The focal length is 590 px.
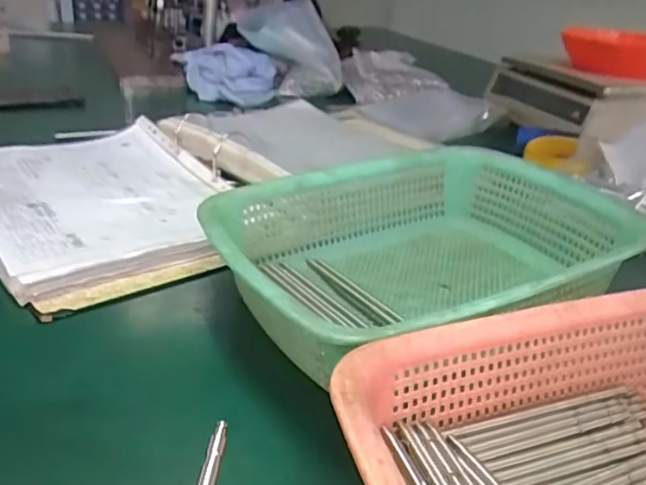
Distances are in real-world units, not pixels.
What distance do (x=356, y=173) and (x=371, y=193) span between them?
0.080ft

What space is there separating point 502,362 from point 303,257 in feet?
0.740

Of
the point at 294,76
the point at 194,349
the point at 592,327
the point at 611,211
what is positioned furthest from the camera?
the point at 294,76

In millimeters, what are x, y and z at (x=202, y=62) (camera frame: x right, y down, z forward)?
(-207, -309, 1019)

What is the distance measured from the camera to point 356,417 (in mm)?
249

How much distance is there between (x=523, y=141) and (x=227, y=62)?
51.8 cm

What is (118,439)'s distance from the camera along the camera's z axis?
33.5 cm

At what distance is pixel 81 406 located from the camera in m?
0.357

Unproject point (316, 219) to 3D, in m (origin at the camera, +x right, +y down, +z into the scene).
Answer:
(-0.006, -0.020, 0.512)

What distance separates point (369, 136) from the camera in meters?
0.854

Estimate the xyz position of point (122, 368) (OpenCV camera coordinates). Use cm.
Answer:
(-13.2, 8.3, 39.0)

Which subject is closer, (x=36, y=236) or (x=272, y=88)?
(x=36, y=236)

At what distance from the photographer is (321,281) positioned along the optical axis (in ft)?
1.602

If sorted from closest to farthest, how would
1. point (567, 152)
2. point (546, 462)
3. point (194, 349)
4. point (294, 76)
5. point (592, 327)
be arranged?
point (546, 462) → point (592, 327) → point (194, 349) → point (567, 152) → point (294, 76)

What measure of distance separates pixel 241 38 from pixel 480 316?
91.9 centimetres

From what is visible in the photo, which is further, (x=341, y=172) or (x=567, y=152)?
(x=567, y=152)

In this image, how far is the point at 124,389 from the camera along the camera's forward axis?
0.372 metres

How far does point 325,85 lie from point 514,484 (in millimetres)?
872

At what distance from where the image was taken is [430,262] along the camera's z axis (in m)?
0.529

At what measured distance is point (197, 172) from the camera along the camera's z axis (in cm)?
63.5

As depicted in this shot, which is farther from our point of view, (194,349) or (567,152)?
(567,152)

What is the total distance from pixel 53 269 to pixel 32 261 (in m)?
0.020

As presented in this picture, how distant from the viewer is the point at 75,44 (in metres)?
1.284
